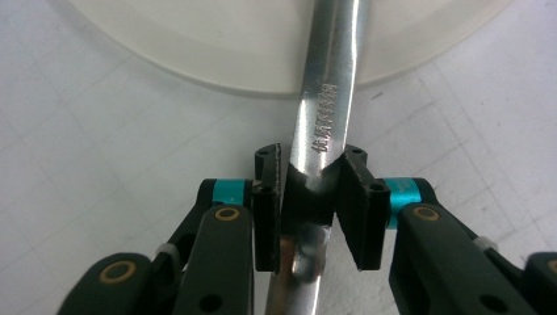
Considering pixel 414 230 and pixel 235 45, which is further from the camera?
pixel 235 45

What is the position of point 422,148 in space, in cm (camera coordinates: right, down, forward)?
(5.4, -0.3, 10.7)

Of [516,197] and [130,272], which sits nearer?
[130,272]

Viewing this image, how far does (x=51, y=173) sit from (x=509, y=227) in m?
0.181

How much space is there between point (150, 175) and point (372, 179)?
0.084 meters

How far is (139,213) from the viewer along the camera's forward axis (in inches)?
4.48

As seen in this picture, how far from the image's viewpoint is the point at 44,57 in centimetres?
11.0

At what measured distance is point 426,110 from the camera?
0.106 m

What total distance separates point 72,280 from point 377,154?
0.439 ft

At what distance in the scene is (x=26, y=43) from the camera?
10.9cm

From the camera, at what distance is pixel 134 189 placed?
0.113 m

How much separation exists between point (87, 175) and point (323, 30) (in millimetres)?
105

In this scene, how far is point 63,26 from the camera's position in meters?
0.108

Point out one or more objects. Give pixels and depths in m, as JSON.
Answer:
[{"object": "engraved steel handle", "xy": [325, 118], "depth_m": 0.083}]

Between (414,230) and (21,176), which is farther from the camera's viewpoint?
(21,176)

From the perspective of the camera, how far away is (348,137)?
0.108 m

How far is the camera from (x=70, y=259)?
0.117 metres

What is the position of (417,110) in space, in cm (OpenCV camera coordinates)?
(5.2, -1.7, 10.6)
